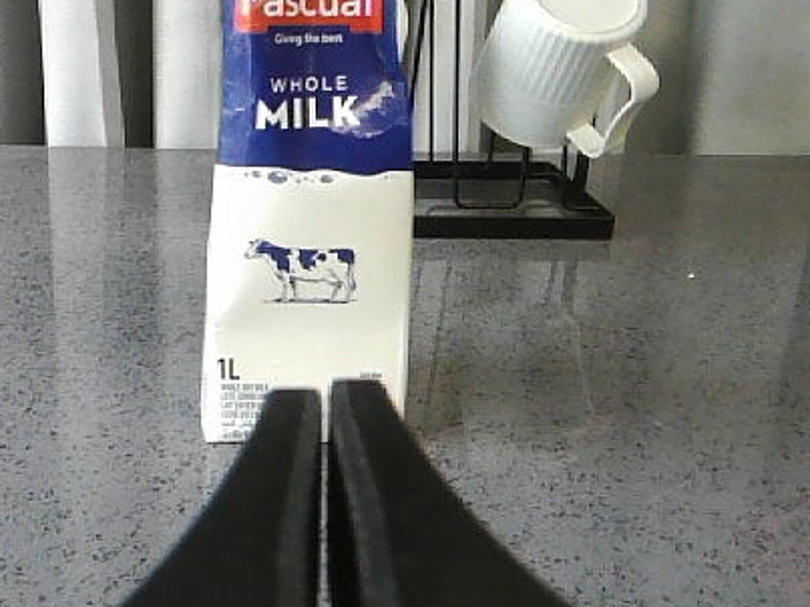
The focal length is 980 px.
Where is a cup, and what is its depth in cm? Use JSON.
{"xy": [555, 55], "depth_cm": 53.9}
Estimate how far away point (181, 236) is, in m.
0.578
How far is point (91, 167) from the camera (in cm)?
70.7
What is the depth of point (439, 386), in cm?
41.3
